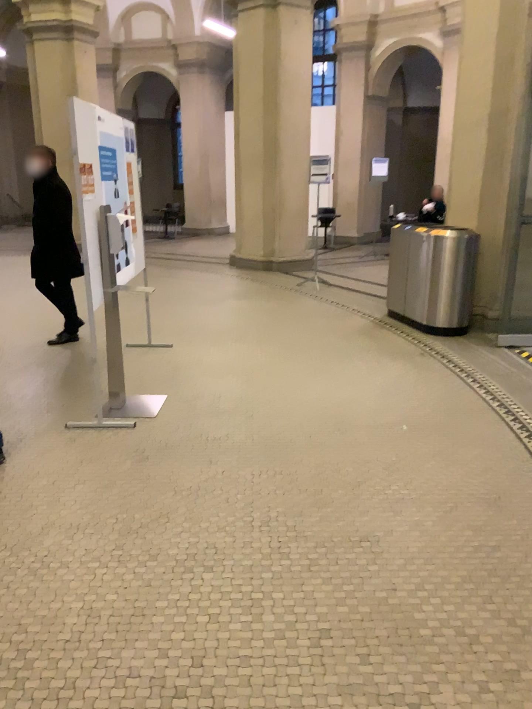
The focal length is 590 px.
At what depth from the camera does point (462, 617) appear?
82.9 inches

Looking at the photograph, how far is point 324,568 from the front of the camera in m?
2.38

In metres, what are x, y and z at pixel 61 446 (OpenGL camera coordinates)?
(-1.19, -0.58, -3.43)

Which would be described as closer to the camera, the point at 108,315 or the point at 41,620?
the point at 41,620

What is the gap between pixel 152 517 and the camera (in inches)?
107

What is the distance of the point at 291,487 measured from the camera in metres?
3.00

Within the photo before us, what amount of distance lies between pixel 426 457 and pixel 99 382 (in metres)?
2.49

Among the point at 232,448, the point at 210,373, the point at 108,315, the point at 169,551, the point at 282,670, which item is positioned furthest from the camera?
the point at 210,373

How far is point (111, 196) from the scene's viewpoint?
12.6 ft

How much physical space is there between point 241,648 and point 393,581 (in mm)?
670

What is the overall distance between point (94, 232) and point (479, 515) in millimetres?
2739

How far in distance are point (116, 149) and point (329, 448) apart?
8.00ft

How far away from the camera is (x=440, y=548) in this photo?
8.18ft

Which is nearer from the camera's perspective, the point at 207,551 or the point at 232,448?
the point at 207,551

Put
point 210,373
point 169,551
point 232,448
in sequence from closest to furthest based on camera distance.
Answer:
point 169,551 → point 232,448 → point 210,373

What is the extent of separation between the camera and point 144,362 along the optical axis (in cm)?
486

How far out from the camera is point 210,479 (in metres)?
3.08

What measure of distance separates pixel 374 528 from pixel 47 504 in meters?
1.55

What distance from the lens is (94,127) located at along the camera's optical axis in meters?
3.96

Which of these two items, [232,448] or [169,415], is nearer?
[232,448]

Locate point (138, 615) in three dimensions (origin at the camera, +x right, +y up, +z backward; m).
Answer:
(-0.46, -0.97, -2.12)

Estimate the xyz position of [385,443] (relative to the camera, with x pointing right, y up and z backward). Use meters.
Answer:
(0.71, -0.57, -3.48)

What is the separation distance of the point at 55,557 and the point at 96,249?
1969mm
